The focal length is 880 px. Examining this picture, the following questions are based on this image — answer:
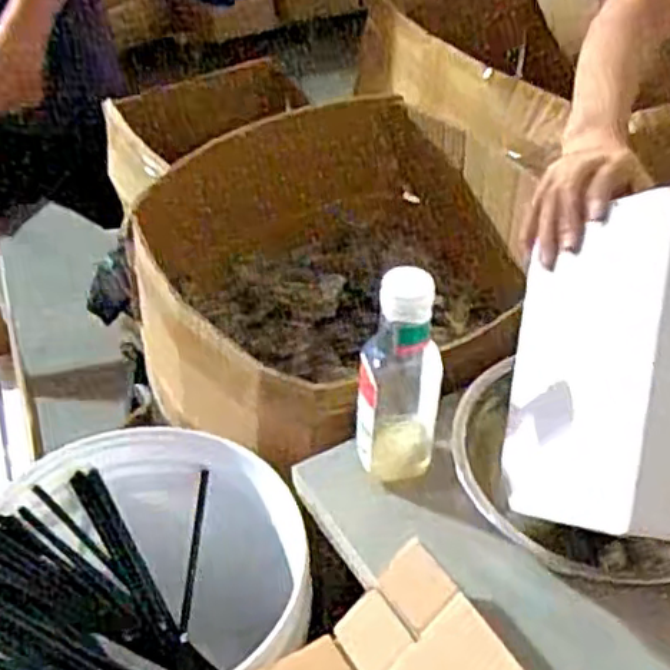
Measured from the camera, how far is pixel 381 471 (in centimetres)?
77.9

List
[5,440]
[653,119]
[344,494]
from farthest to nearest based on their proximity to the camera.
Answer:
1. [5,440]
2. [653,119]
3. [344,494]

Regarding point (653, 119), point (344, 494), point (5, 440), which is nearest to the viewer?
point (344, 494)

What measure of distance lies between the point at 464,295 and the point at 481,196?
158 mm

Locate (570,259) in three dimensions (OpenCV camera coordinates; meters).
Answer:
(0.192, -0.060, 0.701)

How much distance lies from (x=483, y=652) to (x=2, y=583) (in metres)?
0.446

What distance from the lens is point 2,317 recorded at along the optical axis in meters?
1.311

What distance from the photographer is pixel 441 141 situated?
3.752 ft

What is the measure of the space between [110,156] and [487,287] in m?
0.601

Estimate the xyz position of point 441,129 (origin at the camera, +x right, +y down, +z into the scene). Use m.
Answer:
(0.142, -0.264, 1.142)

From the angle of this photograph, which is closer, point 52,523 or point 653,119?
point 52,523

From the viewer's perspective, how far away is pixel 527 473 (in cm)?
70.4

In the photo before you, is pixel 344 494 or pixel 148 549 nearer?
pixel 344 494

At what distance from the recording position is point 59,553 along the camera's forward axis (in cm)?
87.7

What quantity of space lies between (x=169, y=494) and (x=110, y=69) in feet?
3.605

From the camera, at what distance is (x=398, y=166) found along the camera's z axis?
119.3 centimetres

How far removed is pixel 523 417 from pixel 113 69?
1317 millimetres

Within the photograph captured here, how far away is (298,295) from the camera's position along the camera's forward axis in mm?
1289

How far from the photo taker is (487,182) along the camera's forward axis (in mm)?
1123

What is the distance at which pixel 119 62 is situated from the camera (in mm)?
1733

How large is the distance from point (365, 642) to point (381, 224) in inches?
27.44

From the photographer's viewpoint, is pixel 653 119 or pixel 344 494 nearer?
pixel 344 494

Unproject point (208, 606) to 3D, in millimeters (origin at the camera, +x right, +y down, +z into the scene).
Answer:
(-129, 284, 913)
